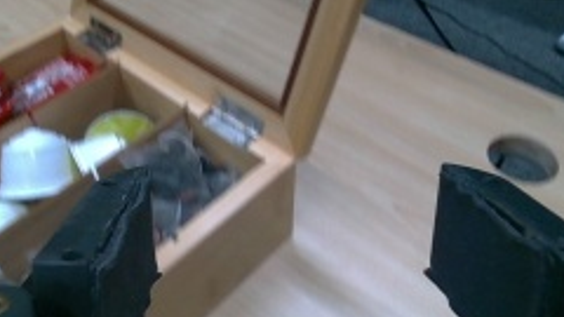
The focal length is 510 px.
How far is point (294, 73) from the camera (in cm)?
27.4
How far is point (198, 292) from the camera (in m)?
0.277
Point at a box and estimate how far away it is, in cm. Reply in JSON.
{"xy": [172, 78], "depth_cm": 33.2}
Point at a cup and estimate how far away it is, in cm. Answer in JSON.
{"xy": [34, 160], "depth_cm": 29.5}
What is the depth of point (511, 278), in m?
0.075
